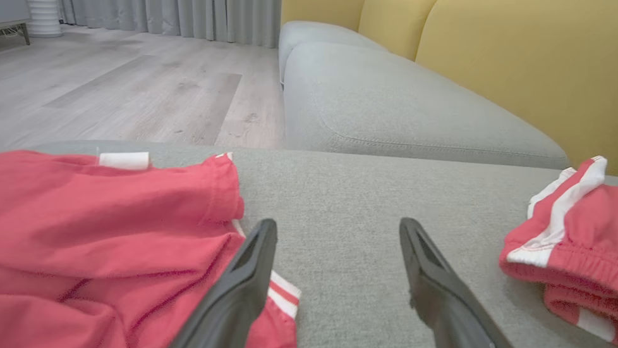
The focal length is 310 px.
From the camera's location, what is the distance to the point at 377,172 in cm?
31.6

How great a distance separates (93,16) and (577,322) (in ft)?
13.307

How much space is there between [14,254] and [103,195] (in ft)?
0.145

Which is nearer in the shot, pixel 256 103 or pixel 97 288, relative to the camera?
pixel 97 288

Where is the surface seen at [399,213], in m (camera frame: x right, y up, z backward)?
(0.073, -0.032, -0.243)

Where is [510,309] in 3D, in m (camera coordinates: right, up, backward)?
(0.119, -0.079, -0.163)

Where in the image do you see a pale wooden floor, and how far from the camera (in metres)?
(122, 91), 1.644 metres

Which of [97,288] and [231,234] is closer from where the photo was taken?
[97,288]

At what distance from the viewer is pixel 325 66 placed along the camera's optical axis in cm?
92.3

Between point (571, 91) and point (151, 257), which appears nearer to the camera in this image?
point (151, 257)

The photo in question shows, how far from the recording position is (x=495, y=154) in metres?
0.552

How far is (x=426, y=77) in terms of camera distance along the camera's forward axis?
92.8 cm

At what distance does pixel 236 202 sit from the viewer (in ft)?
0.642

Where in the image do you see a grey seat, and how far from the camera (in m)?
(387, 111), 0.595 m

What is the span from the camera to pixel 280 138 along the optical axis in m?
1.333

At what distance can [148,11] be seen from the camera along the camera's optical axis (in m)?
3.225

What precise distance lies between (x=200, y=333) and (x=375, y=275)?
137 mm

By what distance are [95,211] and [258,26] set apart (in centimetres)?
360.7

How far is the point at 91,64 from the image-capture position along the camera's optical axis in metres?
2.042
